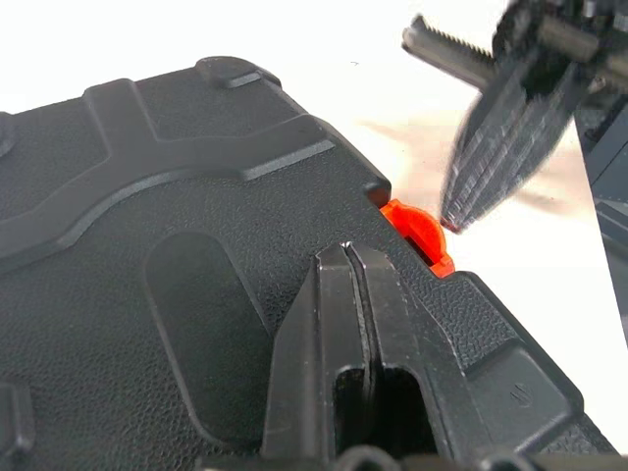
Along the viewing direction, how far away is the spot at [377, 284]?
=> 7.2 centimeters
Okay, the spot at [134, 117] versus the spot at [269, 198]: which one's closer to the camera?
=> the spot at [269, 198]
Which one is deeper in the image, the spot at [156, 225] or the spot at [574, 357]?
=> the spot at [574, 357]
